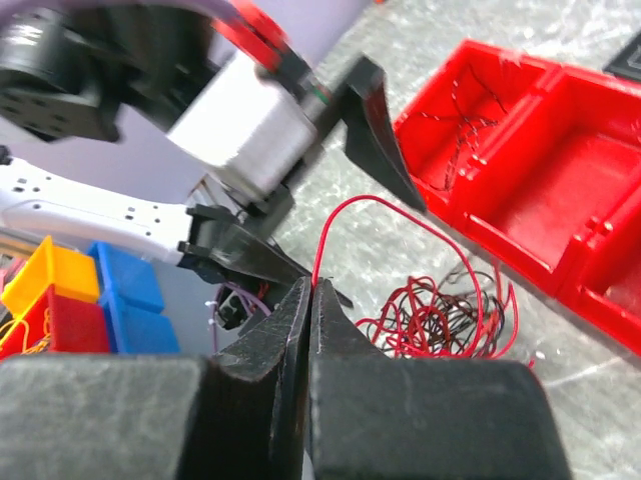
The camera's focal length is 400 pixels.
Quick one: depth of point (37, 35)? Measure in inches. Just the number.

7.9

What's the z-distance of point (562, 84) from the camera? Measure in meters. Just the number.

0.364

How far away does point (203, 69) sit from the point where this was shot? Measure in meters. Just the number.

0.217

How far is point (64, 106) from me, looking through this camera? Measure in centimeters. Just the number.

22.0

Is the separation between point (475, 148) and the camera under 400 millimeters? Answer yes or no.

no

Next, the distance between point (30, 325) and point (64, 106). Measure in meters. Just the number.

0.467

